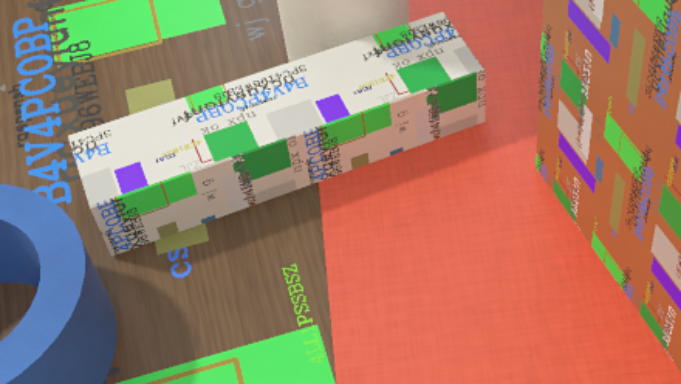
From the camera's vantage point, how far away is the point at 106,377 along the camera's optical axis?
458 millimetres

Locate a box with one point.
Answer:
[277, 130]

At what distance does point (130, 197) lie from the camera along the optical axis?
1.557 feet

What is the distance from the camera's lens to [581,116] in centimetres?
43.2

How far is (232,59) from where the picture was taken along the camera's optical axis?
57.7cm

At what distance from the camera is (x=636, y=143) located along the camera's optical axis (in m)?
0.391

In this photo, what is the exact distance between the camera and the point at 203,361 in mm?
457

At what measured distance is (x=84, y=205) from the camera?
0.521 metres

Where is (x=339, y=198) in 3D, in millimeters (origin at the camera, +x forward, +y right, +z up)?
(505, 0, -3)

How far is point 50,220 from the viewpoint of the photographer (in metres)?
0.453

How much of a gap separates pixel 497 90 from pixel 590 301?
0.437 feet

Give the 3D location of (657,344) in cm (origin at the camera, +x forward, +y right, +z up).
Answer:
(43.7, 13.0, -6.3)
